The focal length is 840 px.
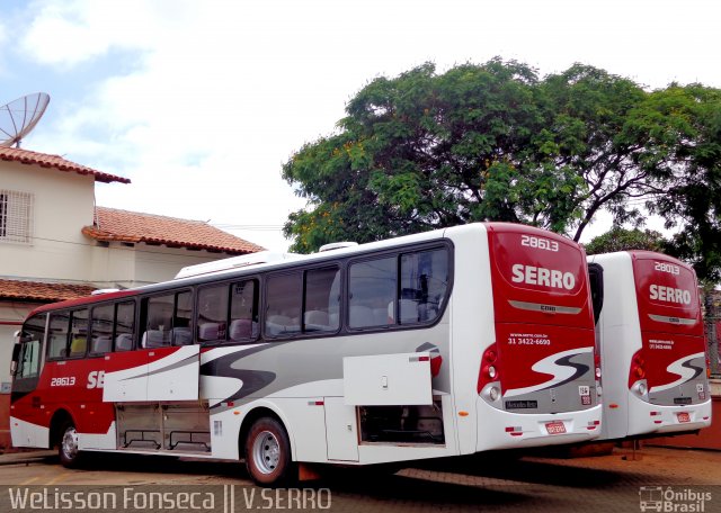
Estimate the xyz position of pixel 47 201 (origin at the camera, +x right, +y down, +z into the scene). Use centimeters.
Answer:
(-802, -140, 2144)

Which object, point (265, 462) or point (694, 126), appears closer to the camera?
point (265, 462)

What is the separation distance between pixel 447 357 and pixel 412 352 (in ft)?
1.46

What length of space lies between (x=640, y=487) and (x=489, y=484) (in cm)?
199

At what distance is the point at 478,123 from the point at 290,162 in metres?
4.92

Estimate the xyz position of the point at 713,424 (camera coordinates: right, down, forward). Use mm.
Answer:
(6594, 3144, 15609)

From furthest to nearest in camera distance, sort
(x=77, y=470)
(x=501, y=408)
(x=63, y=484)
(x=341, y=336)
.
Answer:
1. (x=77, y=470)
2. (x=63, y=484)
3. (x=341, y=336)
4. (x=501, y=408)

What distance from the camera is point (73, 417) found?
1448 cm

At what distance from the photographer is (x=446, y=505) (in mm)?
9336

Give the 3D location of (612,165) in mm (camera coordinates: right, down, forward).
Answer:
(5430, -1956, 18031)

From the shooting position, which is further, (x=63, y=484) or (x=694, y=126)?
(x=694, y=126)

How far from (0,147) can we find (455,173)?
11.6 meters

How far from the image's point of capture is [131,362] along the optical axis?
13.1 m

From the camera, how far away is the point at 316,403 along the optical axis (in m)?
10.1

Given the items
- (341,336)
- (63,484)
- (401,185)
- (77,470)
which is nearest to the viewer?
(341,336)

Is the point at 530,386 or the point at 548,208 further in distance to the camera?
the point at 548,208

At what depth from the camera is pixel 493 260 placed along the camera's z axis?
873 centimetres

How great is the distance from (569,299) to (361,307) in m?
2.39

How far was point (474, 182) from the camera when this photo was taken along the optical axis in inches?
695

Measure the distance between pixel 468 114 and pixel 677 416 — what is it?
27.5ft

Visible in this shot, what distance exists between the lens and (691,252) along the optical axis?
18.6 metres

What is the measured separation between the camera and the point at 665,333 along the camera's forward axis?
1129 centimetres

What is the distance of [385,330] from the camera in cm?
938
